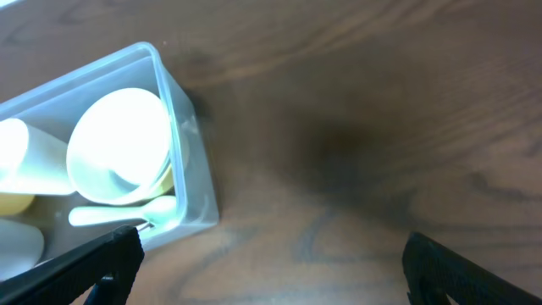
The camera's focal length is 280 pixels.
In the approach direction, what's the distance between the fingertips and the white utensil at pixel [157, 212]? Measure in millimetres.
About 165 millimetres, forward only.
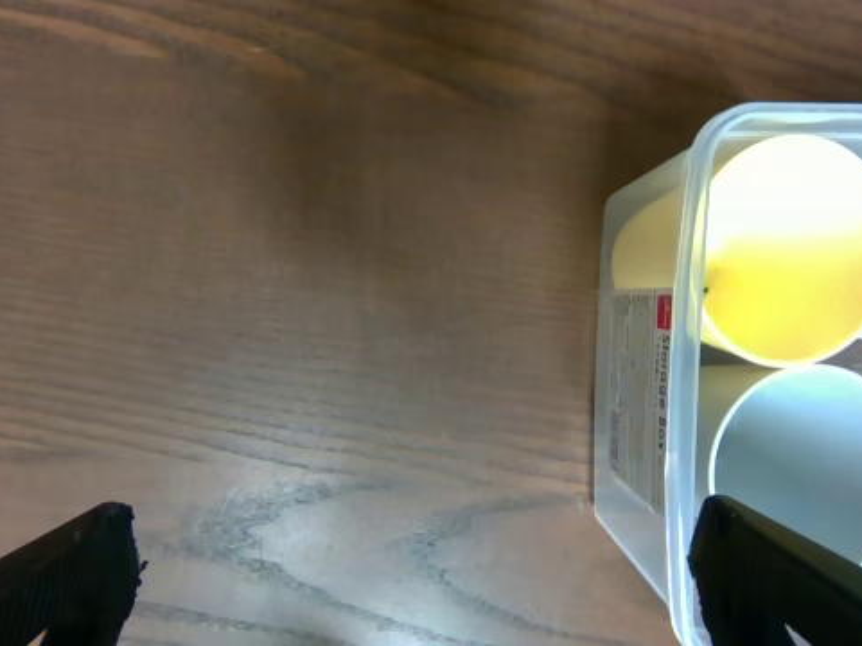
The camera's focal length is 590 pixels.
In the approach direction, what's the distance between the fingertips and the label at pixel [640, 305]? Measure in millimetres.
About 138 millimetres, forward only.
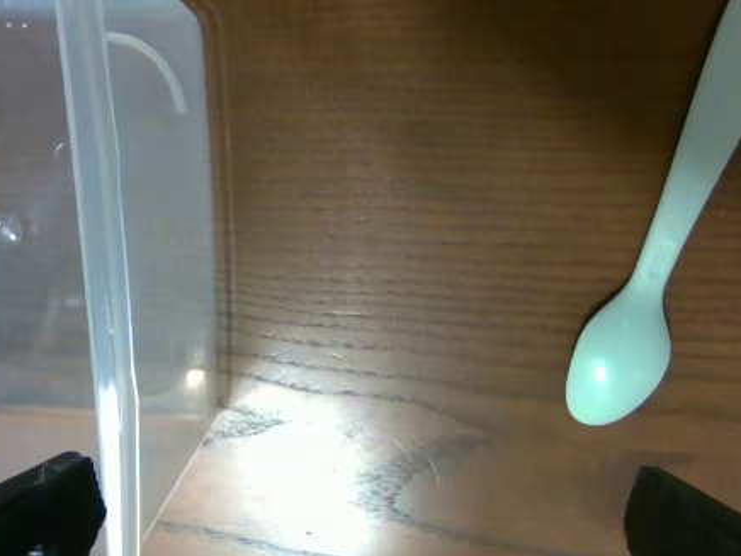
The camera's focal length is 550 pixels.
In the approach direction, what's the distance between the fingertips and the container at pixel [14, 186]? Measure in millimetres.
About 143 millimetres, forward only.
